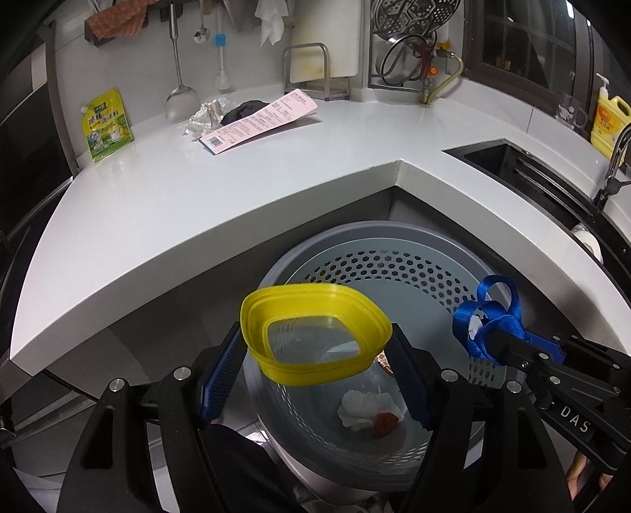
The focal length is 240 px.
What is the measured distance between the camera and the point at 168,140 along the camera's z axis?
36.6 centimetres

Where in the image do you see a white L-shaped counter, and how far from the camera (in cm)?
(197, 190), 20.6 cm

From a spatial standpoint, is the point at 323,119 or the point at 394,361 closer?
the point at 394,361

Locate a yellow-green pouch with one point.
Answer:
(107,126)

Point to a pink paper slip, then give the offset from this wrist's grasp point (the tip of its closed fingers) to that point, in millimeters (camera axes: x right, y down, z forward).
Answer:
[260, 122], offset (-80, -242, 174)

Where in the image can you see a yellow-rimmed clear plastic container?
(316, 336)

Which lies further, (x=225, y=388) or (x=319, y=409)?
(x=319, y=409)

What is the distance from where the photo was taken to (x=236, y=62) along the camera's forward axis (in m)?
0.488

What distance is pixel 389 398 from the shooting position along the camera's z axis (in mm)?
351

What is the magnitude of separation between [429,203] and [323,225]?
0.125 m

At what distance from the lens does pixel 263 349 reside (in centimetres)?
11.6

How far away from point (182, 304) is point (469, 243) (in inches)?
12.12

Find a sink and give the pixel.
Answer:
(532,170)

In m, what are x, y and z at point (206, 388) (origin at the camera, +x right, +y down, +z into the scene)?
(-0.037, 0.042, 0.068)

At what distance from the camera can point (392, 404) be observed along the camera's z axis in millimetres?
345

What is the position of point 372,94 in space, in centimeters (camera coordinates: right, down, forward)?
(15.6, -46.1, 52.9)

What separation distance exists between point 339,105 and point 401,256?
1.344 feet

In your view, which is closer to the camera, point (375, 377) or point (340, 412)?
point (340, 412)

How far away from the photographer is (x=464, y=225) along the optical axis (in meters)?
0.222

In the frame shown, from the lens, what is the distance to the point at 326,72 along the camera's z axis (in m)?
0.458

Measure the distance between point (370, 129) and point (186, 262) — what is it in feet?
1.065

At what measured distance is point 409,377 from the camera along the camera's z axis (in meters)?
0.081

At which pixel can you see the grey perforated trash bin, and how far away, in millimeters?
(394, 261), 296 millimeters
